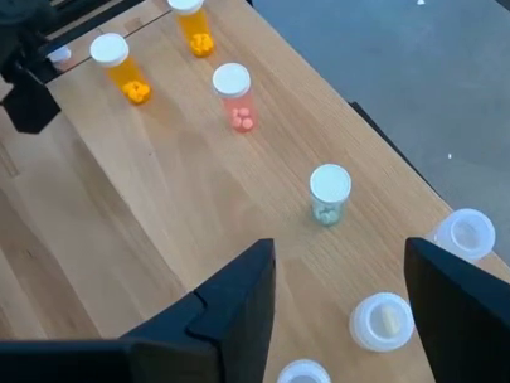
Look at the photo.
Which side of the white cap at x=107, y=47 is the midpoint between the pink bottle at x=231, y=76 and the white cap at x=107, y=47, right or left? right
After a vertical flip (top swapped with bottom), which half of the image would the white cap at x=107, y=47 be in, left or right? left
